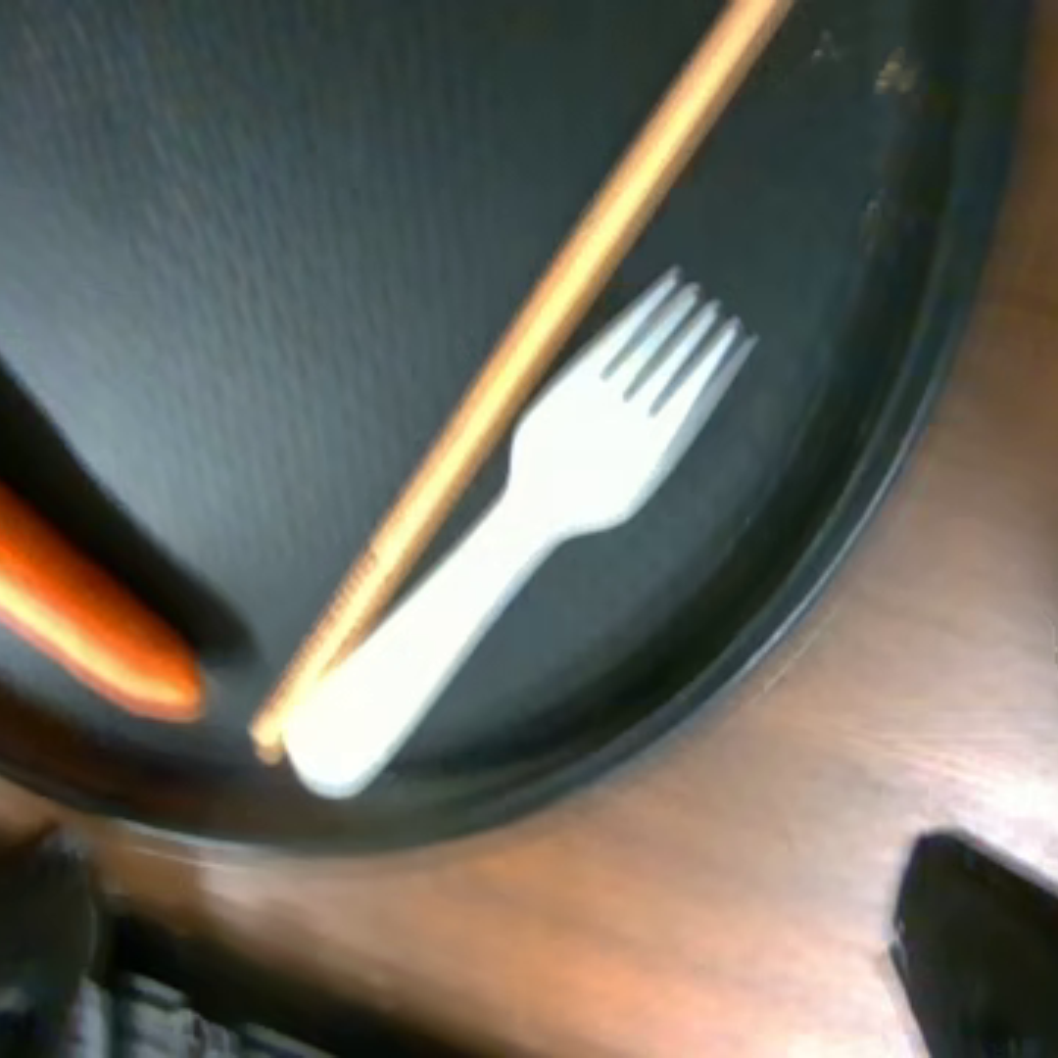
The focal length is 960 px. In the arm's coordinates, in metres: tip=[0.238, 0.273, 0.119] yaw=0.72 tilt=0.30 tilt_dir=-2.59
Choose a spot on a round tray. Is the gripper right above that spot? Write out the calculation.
Round tray: pixel (174, 224)
Spot straight below the gripper: (666, 484)
Error right in the picture ~ -0.114 m
Error up in the picture ~ 0.052 m
Picture right, in the arm's axes = (cos(yaw), sin(yaw)) = (cos(0.72), sin(0.72)) = (0.752, 0.659)
Picture up, in the arm's axes = (-sin(yaw), cos(yaw)) = (-0.659, 0.752)
Move = error right * picture right + error up * picture up = -0.114 * (0.752, 0.659) + 0.052 * (-0.659, 0.752) = (-0.120, -0.036) m
Target = tip + move = (0.238, 0.273) + (-0.120, -0.036) = (0.118, 0.237) m
Distance to move = sqrt((-0.120)**2 + (-0.036)**2) = 0.125 m
Lined up (within 0.02 m)? 0.125 >= 0.02, so no
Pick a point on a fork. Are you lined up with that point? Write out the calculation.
Fork: pixel (612, 421)
Spot straight below the gripper: (666, 484)
Error right in the picture ~ -0.012 m
Error up in the picture ~ 0.013 m
Picture right, in the arm's axes = (cos(yaw), sin(yaw)) = (cos(0.72), sin(0.72)) = (0.752, 0.659)
Picture up, in the arm's axes = (-sin(yaw), cos(yaw)) = (-0.659, 0.752)
Move = error right * picture right + error up * picture up = -0.012 * (0.752, 0.659) + 0.013 * (-0.659, 0.752) = (-0.018, 0.002) m
Target = tip + move = (0.238, 0.273) + (-0.018, 0.002) = (0.220, 0.275) m
Distance to move = sqrt((-0.018)**2 + 0.002**2) = 0.018 m
Lined up (within 0.02 m)? 0.018 < 0.02, so yes
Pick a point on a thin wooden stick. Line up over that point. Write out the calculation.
Thin wooden stick: pixel (703, 86)
Spot straight below the gripper: (666, 484)
Error right in the picture ~ 0.002 m
Error up in the picture ~ 0.078 m
Picture right, in the arm's axes = (cos(yaw), sin(yaw)) = (cos(0.72), sin(0.72)) = (0.752, 0.659)
Picture up, in the arm's axes = (-sin(yaw), cos(yaw)) = (-0.659, 0.752)
Move = error right * picture right + error up * picture up = 0.002 * (0.752, 0.659) + 0.078 * (-0.659, 0.752) = (-0.050, 0.060) m
Target = tip + move = (0.238, 0.273) + (-0.050, 0.060) = (0.188, 0.333) m
Distance to move = sqrt((-0.050)**2 + 0.060**2) = 0.078 m
Lined up already (within 0.02 m)? 0.078 >= 0.02, so no
